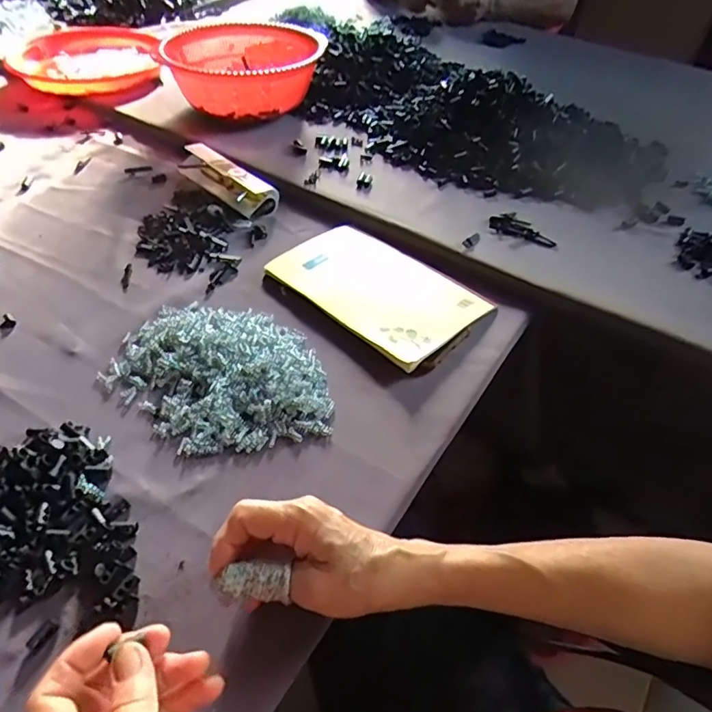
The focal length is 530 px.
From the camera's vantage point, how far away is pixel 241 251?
61.0 centimetres

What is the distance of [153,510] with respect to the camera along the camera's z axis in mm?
384

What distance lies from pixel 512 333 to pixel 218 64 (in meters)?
0.746

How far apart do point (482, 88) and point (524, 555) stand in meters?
0.652

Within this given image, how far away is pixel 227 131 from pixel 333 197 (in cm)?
22.3

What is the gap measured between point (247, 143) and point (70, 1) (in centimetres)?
80.1

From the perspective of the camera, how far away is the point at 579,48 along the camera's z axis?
1084 mm

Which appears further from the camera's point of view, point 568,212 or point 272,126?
point 272,126

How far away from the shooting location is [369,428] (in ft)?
1.457

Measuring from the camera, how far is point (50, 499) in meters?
0.377

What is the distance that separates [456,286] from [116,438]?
0.359 meters

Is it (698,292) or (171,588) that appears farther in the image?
(698,292)

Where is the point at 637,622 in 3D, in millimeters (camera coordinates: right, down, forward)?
(170, 161, 321)

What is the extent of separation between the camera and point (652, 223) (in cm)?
66.3

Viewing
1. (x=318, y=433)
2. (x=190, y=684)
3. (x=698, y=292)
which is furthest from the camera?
(x=698, y=292)

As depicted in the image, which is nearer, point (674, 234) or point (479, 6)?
point (674, 234)

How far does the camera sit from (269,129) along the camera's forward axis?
2.580ft

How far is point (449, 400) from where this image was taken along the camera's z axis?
465 millimetres

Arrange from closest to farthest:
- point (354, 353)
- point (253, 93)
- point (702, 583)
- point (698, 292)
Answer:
point (702, 583) → point (354, 353) → point (698, 292) → point (253, 93)

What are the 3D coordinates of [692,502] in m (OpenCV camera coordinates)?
(0.376, 0.164, 0.593)

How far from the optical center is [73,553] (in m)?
0.354

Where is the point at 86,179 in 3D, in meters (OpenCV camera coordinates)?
(-0.361, -0.236, 0.710)

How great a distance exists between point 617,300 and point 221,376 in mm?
400
